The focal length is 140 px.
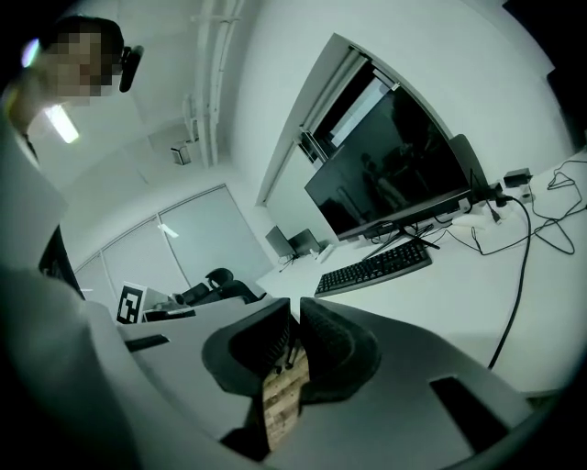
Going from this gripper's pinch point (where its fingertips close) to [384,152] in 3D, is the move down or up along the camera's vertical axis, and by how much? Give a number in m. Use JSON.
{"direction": "up", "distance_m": 0.299}

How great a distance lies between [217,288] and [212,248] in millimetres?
988

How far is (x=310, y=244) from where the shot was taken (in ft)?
4.449

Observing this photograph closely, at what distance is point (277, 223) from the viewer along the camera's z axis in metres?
2.188

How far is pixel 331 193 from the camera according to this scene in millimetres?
636

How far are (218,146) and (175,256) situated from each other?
2.090 meters

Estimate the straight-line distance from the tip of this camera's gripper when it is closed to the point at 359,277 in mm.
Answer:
429

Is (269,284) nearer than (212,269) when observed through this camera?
Yes

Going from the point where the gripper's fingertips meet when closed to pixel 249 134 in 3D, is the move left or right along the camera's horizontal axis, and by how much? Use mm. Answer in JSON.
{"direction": "left", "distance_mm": 522}

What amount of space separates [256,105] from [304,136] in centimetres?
59.7

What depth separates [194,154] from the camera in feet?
6.290

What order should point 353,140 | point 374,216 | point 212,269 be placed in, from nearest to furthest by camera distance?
point 353,140, point 374,216, point 212,269

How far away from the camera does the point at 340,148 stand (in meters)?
0.475

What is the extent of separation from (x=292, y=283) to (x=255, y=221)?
1.469 m

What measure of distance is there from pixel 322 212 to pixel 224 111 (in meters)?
2.293

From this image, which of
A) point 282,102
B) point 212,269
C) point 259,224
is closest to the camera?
point 282,102

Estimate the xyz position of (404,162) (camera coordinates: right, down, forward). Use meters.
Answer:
(0.336, -0.203, 0.331)

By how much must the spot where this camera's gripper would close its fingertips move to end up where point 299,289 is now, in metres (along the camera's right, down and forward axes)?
(0.037, 0.287, 0.645)

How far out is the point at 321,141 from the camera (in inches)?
41.84

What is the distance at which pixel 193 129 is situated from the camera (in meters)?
1.496

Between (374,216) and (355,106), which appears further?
(355,106)

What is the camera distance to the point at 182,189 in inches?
72.10

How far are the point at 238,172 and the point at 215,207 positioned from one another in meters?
0.753

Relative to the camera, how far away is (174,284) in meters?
1.494

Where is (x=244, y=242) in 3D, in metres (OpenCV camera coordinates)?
(-0.754, 0.195, 2.032)

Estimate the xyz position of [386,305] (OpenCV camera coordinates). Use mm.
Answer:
(233, 190, 286)
